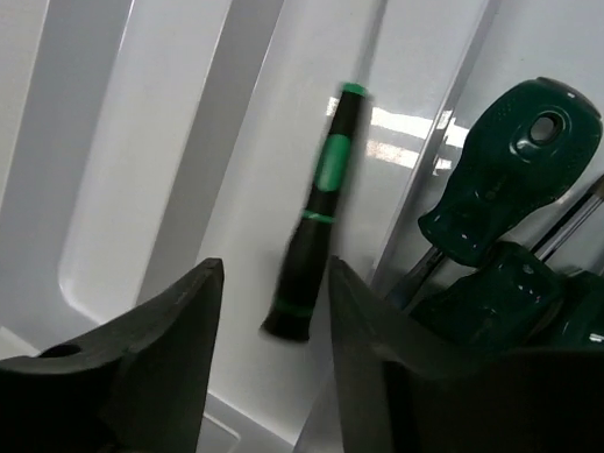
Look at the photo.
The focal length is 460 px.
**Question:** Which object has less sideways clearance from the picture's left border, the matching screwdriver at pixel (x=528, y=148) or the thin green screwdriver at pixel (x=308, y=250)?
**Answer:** the thin green screwdriver

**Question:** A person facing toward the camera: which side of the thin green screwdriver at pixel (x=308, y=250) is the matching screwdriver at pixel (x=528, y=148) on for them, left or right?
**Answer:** left

